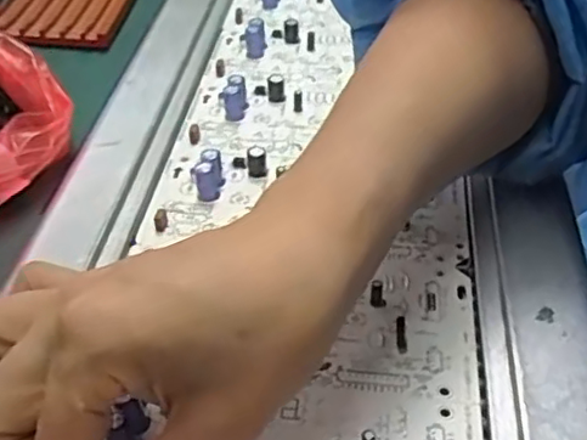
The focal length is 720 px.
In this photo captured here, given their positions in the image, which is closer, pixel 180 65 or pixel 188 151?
pixel 188 151

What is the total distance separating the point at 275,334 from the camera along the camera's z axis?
204 mm

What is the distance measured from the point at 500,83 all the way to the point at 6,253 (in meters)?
0.22

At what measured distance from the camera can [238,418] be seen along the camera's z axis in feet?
0.67

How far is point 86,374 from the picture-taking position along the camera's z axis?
186 mm

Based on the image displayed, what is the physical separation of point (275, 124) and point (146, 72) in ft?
0.30

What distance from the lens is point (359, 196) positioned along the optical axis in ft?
0.74

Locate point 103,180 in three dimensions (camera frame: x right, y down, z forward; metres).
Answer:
(-0.096, -0.019, 0.364)

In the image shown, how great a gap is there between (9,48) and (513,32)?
0.25m

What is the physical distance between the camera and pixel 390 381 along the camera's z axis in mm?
278

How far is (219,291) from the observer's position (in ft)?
0.65

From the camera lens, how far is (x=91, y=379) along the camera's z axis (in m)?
0.19

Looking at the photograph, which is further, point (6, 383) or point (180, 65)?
point (180, 65)

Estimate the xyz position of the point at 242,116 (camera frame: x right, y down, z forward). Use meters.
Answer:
(-0.030, -0.059, 0.427)

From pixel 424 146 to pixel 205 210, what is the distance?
0.483 ft

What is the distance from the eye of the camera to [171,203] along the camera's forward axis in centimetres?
36.4

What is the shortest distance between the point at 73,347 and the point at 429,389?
0.481 feet

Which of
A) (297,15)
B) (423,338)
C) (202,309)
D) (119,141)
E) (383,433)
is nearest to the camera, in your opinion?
(202,309)

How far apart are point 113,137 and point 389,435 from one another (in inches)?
8.91

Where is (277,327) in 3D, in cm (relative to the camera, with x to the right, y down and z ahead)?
(-0.5, 3.1, 20.4)

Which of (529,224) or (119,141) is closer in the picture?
(529,224)

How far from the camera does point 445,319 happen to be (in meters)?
0.30

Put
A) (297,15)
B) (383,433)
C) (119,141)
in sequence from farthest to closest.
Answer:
1. (297,15)
2. (119,141)
3. (383,433)
